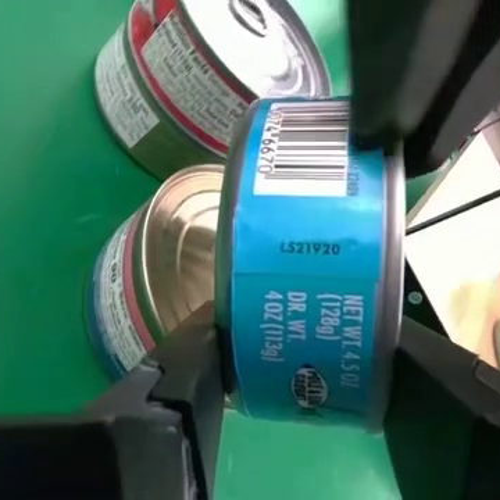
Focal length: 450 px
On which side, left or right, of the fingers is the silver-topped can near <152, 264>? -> left
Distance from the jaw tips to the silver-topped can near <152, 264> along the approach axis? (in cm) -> 1.6 centimetres
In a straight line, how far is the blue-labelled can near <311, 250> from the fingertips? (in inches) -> 1.4 inches
